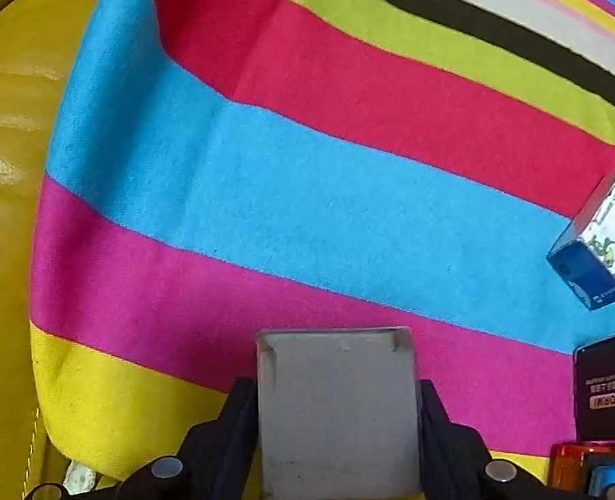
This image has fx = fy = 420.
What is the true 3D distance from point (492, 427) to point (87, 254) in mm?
148 millimetres

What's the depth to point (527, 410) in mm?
131 millimetres

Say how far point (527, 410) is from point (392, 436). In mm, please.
71 millimetres

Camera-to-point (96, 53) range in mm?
105 millimetres

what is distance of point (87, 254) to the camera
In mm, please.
121 millimetres

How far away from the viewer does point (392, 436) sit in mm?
95 millimetres

